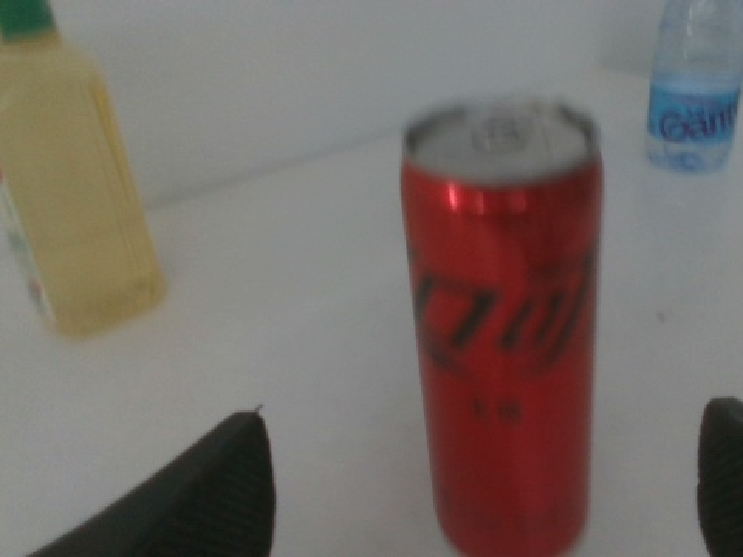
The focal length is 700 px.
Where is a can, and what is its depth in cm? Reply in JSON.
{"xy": [502, 325], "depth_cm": 18.7}
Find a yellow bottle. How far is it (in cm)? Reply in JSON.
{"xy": [65, 186], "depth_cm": 33.3}
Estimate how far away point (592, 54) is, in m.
0.778
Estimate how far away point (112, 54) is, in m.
0.473
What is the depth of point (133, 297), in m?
0.393
